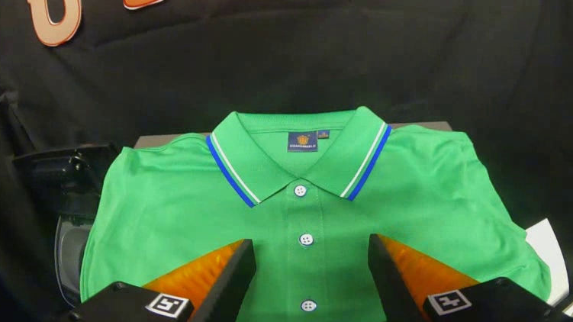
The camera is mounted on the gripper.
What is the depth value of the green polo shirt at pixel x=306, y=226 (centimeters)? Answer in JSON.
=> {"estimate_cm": 15.8}
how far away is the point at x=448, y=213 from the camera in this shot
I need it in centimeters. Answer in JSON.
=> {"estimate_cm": 14.8}
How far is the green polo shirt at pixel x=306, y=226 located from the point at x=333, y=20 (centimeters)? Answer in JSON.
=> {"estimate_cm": 39.7}
